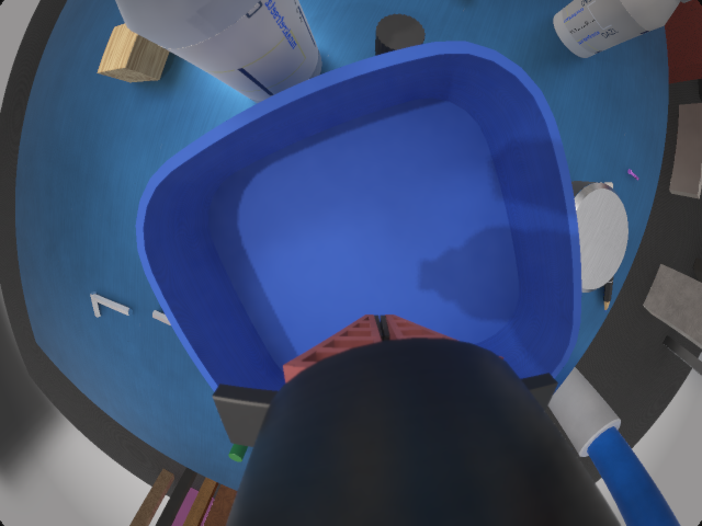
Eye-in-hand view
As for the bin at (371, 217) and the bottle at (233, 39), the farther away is the bin.
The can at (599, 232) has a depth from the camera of 0.14 m.
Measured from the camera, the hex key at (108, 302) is 0.21 m away.
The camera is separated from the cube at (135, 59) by 0.12 m.
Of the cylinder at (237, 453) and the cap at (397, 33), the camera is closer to the cap.
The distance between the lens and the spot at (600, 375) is 1.14 m.
